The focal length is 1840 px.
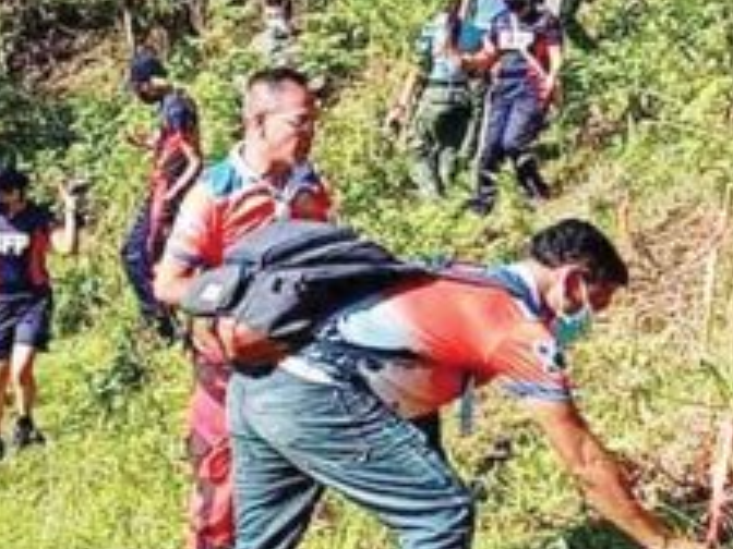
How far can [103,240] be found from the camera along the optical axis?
1144 centimetres

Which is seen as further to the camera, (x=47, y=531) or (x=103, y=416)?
(x=103, y=416)

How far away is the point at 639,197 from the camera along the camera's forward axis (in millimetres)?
8712

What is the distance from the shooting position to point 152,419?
810 centimetres

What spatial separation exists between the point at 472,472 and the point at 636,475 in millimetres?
769

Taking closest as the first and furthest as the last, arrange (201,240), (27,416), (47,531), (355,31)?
(201,240), (47,531), (27,416), (355,31)

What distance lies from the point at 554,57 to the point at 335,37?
4.07 m

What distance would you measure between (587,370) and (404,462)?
8.02 feet

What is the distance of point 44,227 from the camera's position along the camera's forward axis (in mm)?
8047

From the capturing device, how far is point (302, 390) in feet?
13.2

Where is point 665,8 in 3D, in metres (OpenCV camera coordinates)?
(1.51, -1.35, 9.68)

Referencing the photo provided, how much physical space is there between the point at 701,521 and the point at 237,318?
4.83 ft

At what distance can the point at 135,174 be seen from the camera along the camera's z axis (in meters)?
12.0

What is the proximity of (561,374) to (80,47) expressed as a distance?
11760mm

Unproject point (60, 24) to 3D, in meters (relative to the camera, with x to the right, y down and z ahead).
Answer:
(-2.55, -2.10, 15.32)

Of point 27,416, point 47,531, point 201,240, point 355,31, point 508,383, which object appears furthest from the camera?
point 355,31

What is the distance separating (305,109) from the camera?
185 inches

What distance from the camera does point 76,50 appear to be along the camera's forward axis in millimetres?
15120

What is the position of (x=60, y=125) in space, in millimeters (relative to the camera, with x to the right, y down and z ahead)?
(-2272, -1111, 13607)

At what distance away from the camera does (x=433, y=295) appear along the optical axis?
160 inches

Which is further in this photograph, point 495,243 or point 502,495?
point 495,243

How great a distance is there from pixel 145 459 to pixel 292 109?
119 inches

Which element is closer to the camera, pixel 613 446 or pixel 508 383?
pixel 508 383
